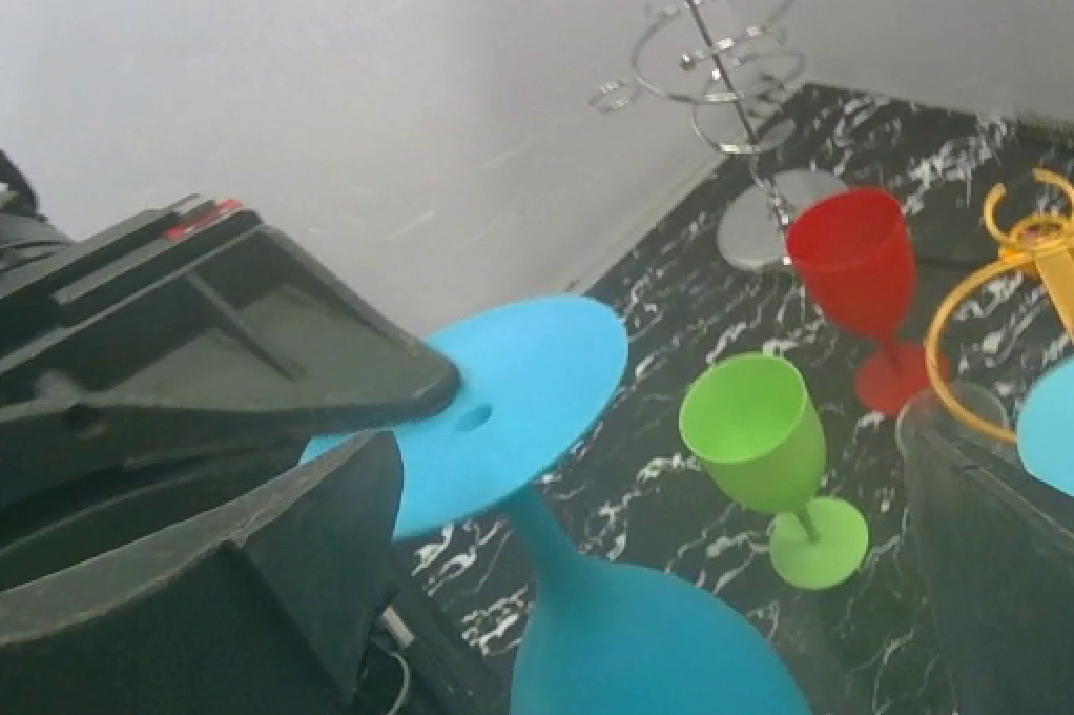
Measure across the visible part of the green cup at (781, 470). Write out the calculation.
Physical size ≈ 6.8 cm
Edges: (737, 503), (824, 440)
Size in the image = √((824 - 737)² + (503 - 440)²) = 107 px
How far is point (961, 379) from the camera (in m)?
0.717
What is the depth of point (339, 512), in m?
0.122
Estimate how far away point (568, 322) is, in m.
0.203
